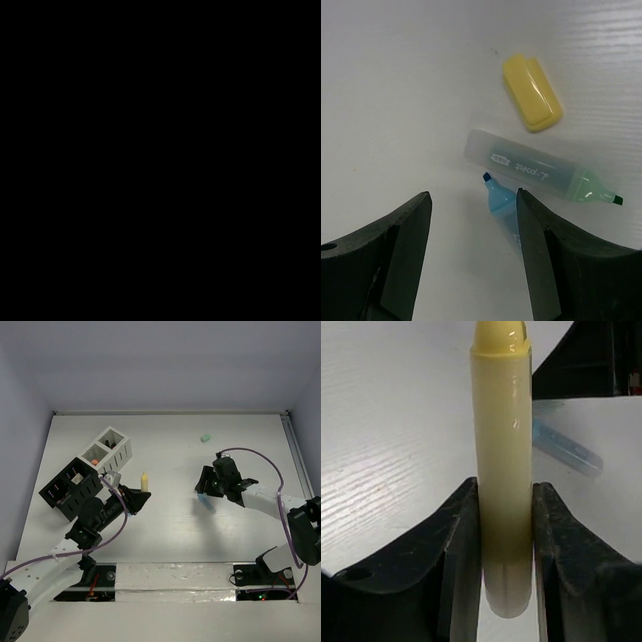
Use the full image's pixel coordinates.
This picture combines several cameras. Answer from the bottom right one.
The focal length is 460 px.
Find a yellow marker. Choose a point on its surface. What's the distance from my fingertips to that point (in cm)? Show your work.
Where the fingertips would meet: at (508, 488), depth ≈ 14.9 cm
Yellow marker: at (503, 385), depth ≈ 10.6 cm
Forward = object depth − fingertip depth = 10.6 − 14.9 = -4.3 cm
Right of the fingertips ≈ 0.0 cm
Down from the fingertips ≈ -2.8 cm
Total distance = √(forward² + right² + down²) = √((-4.3)² + 0.0² + (-2.8)²) = 5.1 cm
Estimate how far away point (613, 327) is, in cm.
30.6
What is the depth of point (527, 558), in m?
0.083
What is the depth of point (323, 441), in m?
0.311
